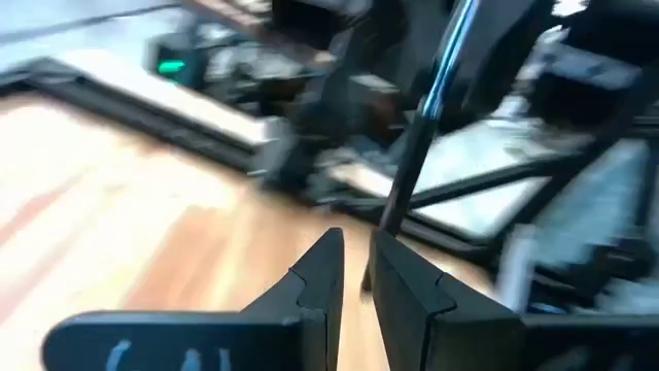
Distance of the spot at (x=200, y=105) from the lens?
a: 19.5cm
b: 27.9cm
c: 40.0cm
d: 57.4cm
d
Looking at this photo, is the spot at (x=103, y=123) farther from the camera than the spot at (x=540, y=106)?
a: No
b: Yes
b
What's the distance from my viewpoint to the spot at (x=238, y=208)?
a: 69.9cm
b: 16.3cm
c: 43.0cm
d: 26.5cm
c
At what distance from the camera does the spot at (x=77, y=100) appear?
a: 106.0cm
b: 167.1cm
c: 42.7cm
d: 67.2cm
c
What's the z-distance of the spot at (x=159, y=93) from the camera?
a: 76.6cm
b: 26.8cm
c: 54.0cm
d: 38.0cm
c
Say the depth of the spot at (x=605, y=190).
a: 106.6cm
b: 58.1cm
b
